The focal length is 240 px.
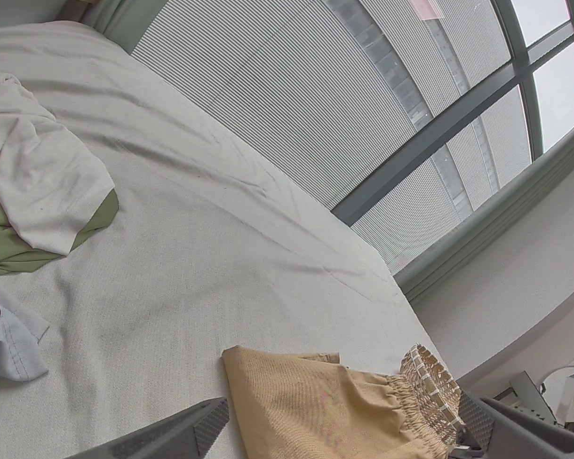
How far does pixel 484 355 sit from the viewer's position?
1.256 metres

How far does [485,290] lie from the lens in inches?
57.59

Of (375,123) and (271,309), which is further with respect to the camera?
(375,123)

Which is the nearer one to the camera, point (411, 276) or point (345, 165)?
point (345, 165)

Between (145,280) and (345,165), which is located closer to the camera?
(145,280)

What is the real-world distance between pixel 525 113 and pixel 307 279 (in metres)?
1.996

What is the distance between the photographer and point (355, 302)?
2.028ft

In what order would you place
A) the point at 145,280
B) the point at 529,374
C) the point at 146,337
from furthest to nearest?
the point at 529,374
the point at 145,280
the point at 146,337

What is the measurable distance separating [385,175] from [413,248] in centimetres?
65.9

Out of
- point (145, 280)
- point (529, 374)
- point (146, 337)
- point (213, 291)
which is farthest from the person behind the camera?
point (529, 374)

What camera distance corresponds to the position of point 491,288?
4.711ft

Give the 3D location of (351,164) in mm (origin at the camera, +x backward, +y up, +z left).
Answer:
(-1352, 376, -353)

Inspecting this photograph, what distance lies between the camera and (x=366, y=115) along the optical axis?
3.967ft

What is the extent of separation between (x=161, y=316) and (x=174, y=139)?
0.447 metres

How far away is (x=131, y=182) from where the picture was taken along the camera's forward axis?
1.135ft

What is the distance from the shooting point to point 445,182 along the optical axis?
1.385 m

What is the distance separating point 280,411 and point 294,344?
0.145 meters

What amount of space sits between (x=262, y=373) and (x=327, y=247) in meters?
0.599

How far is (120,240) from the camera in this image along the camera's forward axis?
10.49 inches

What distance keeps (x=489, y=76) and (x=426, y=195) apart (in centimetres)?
90.0

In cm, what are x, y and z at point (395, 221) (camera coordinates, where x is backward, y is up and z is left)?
(-149.4, 7.1, -69.7)

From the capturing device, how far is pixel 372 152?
1333 mm

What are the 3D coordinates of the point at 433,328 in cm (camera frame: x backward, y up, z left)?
(-162.5, -77.4, -117.0)
